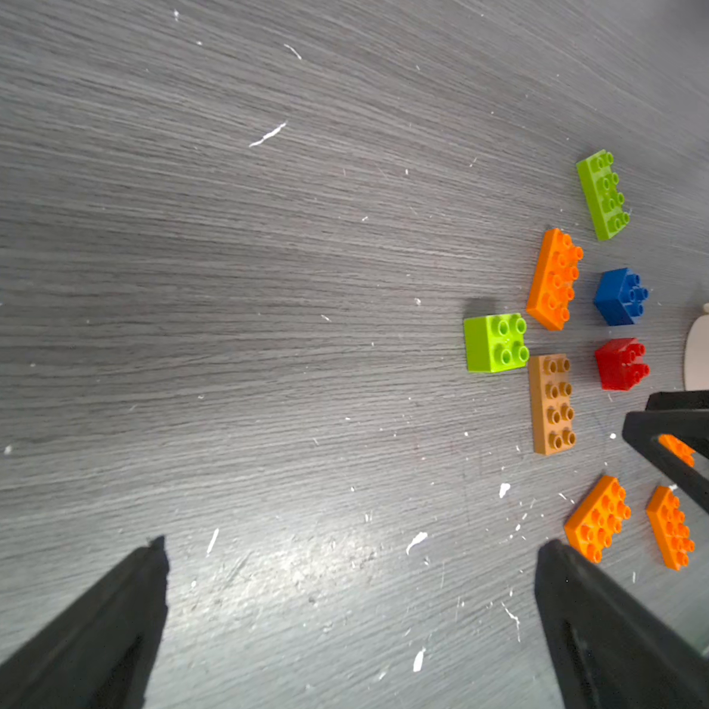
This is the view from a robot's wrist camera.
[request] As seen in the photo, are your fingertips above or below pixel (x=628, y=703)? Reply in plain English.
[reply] In the photo, the fingertips are above pixel (x=628, y=703).
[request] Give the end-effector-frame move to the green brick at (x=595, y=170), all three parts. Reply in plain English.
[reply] About 203 mm right, 61 mm up and 285 mm forward.
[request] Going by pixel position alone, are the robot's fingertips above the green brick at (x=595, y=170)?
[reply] No.
